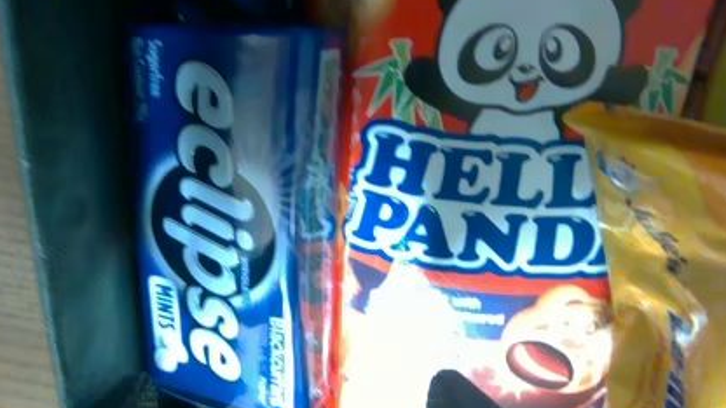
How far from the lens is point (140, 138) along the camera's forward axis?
0.098 m

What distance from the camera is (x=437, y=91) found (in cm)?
10.3

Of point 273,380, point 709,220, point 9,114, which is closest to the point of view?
point 709,220

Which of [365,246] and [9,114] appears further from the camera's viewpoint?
[9,114]

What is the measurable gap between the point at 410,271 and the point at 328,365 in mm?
29

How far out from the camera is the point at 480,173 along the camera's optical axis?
10.8 cm

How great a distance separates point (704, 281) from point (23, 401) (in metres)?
0.197

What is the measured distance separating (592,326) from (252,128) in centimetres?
7.8

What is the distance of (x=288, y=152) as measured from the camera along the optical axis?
9.7cm

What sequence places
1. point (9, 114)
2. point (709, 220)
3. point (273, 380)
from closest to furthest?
point (709, 220)
point (273, 380)
point (9, 114)

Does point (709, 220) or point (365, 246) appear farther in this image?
point (365, 246)

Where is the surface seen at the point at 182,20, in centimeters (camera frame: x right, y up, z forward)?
(-3.4, 3.5, 10.4)

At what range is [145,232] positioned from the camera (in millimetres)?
104

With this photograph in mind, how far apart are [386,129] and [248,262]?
35mm

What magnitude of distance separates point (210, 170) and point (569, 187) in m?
0.065

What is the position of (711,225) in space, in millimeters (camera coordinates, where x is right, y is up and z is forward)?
(51, -3, 91)

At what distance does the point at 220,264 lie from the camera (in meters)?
0.103

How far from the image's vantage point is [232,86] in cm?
9.2

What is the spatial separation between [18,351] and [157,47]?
0.135 metres

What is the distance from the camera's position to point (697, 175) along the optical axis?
92 mm

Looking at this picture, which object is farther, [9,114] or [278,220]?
[9,114]

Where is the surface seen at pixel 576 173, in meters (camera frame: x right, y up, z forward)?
(0.038, 0.005, 0.108)

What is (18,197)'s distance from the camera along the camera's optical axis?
15.4 cm
